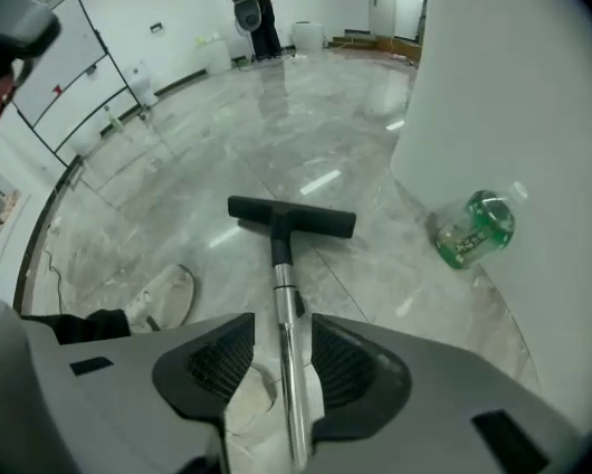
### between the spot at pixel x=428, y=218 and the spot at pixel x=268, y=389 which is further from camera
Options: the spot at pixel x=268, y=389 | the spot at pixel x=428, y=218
the spot at pixel x=428, y=218

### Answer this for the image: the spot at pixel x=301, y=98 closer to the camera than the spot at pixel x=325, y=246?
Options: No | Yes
No

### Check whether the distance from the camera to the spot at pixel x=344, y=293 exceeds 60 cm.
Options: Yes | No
No

